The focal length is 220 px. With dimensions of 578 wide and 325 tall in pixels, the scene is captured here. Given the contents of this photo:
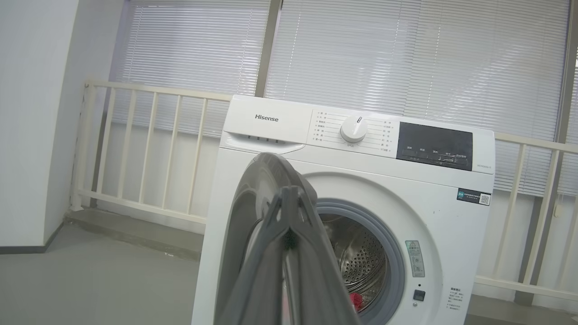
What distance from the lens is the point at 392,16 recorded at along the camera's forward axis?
4.525ft

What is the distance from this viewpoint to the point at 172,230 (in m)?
1.517

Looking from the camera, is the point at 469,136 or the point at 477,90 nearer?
the point at 469,136

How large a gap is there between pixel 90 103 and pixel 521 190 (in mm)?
2824

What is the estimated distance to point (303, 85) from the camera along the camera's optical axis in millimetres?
1460

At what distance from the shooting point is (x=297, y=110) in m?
0.505

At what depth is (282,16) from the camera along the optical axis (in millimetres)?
1477

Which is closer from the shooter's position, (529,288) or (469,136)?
(469,136)

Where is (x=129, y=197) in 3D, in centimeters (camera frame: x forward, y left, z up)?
(151.0, 111.3, -16.0)

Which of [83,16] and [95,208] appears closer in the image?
[83,16]

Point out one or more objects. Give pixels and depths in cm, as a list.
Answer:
- cream railing (144, 149): 149.7 cm
- machine (343, 180): 49.4 cm

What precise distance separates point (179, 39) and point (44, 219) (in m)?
1.436

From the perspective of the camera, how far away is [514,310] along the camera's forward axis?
1244mm

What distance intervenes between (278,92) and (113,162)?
4.108 feet

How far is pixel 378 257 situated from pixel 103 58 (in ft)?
7.019

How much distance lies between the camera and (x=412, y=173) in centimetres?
45.9

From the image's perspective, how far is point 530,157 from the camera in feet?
4.043

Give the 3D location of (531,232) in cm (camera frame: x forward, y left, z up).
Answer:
(132.6, -154.7, -37.0)
